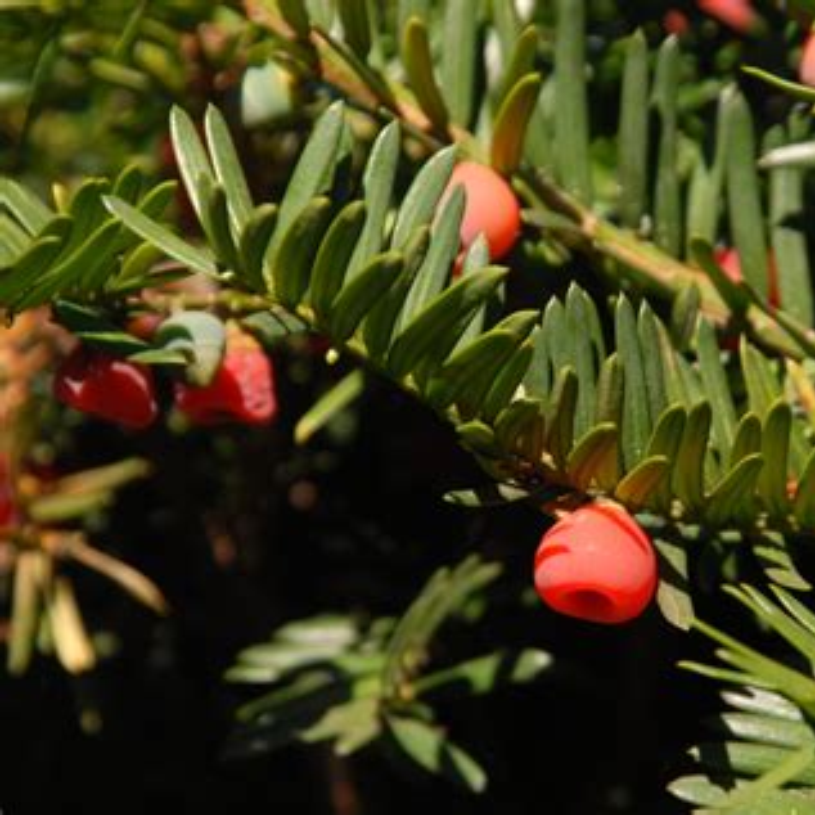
width of the ripe red fruit at (595, 564) (m)?

0.010 m

If I'm looking through this camera, how far away is the ripe red fruit at (595, 564) (m)?

0.225 m

